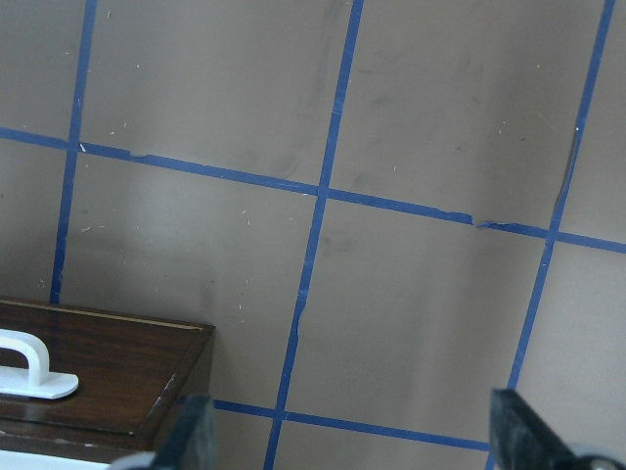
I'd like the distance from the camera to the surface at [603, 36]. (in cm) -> 42.4 cm
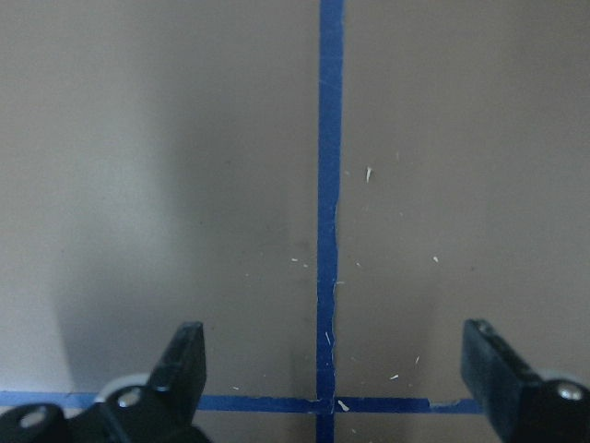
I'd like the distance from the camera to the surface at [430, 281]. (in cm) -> 20.9 cm
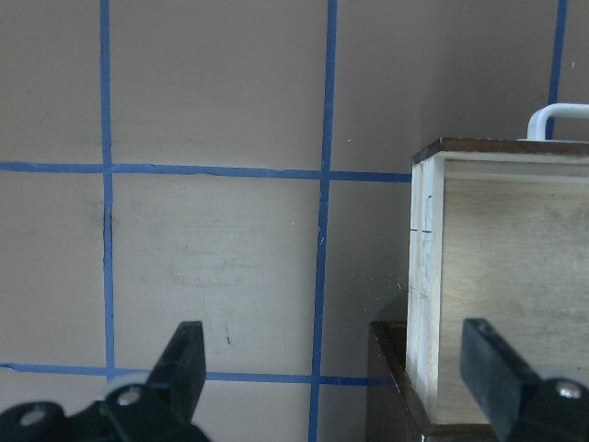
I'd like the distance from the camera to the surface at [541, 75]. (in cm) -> 45.4 cm
